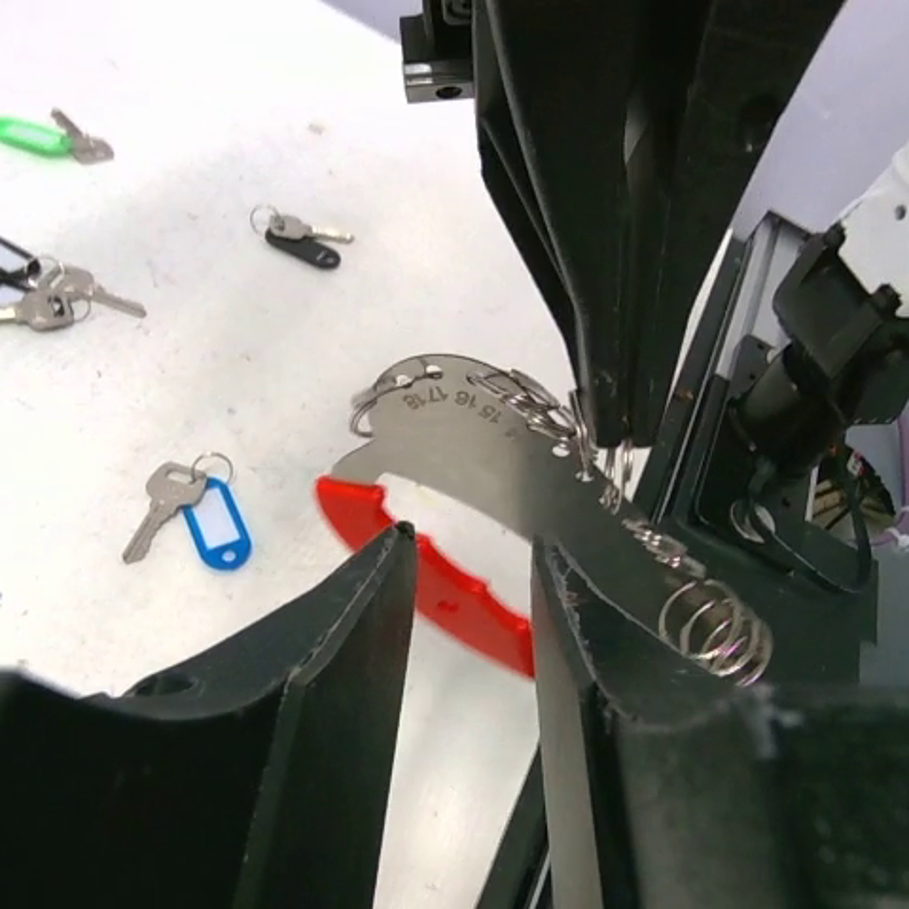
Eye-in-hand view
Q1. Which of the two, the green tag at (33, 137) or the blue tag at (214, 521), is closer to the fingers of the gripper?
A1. The blue tag

